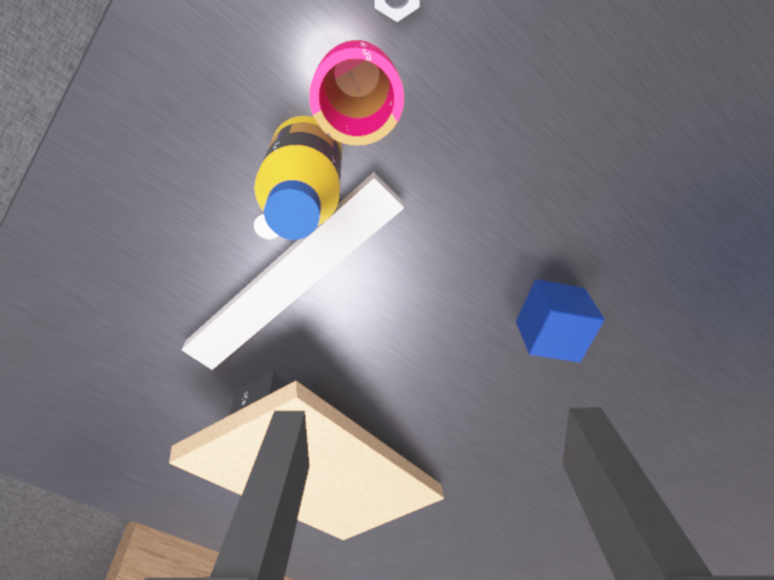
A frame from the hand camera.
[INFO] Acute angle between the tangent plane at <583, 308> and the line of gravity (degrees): 0°
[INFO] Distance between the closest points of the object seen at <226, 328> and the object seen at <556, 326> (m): 0.132 meters
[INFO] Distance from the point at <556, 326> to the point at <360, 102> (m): 0.222 meters
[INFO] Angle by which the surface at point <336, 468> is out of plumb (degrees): 78°
